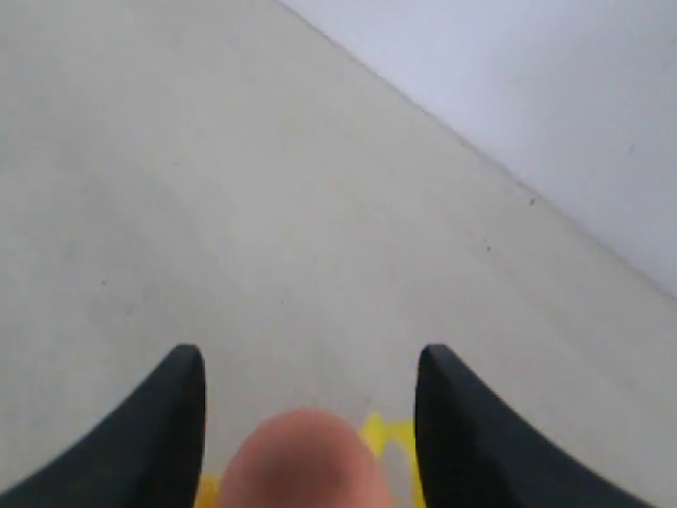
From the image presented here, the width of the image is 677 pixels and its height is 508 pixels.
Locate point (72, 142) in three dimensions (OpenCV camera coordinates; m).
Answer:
(-0.136, -0.057, 0.328)

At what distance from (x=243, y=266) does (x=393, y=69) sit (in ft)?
0.604

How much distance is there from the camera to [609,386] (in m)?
0.254

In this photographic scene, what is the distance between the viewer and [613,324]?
278 mm

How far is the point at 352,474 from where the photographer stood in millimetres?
140

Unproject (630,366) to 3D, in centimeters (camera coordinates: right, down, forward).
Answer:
(11.4, 4.4, 26.2)

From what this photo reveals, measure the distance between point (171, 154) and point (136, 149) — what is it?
0.019m

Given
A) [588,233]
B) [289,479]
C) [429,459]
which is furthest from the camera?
[588,233]

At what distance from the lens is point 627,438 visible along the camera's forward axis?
0.238 m

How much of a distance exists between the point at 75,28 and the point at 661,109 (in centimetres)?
35.6

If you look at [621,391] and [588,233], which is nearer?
[621,391]

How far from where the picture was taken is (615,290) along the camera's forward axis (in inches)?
11.54

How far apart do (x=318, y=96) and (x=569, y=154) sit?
15.3cm

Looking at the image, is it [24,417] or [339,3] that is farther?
[339,3]

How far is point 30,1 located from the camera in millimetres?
444

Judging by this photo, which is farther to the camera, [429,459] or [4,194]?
[4,194]

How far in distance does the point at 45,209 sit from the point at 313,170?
0.129 meters

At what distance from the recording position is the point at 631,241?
0.982ft

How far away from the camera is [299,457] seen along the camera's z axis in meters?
0.138

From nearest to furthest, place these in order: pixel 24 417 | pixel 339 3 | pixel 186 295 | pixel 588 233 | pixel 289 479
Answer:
pixel 289 479, pixel 24 417, pixel 186 295, pixel 588 233, pixel 339 3

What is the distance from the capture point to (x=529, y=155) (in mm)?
332

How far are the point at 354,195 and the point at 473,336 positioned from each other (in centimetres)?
9.7

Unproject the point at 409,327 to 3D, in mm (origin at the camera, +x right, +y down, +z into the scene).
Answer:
(28, 29, 264)
